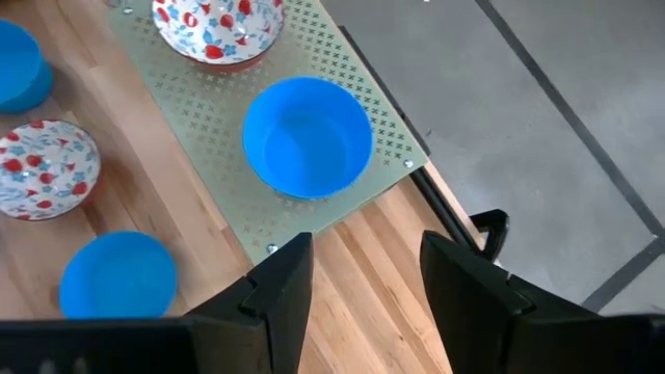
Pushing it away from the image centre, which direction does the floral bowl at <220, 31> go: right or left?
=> Left.
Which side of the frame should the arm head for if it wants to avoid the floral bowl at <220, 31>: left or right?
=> Right.
